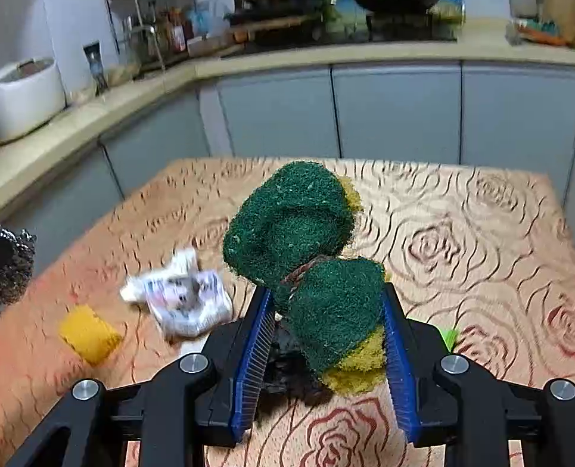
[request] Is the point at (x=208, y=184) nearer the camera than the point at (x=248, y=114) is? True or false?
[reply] true
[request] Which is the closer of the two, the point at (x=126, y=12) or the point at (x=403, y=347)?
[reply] the point at (x=403, y=347)
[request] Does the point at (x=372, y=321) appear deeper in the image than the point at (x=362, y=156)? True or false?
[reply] false
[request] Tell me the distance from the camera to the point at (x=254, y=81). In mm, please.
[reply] about 1024 millimeters
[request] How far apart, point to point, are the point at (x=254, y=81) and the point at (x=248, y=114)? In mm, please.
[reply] about 109 millimeters
